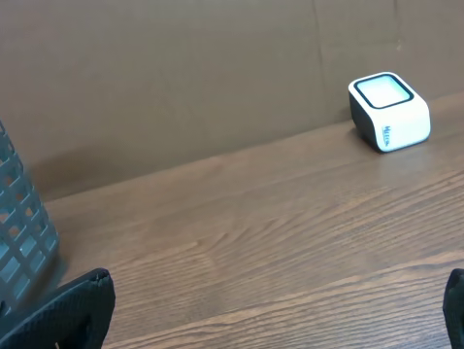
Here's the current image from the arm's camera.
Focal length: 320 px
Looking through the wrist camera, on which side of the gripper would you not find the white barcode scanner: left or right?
left
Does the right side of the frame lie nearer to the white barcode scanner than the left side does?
yes
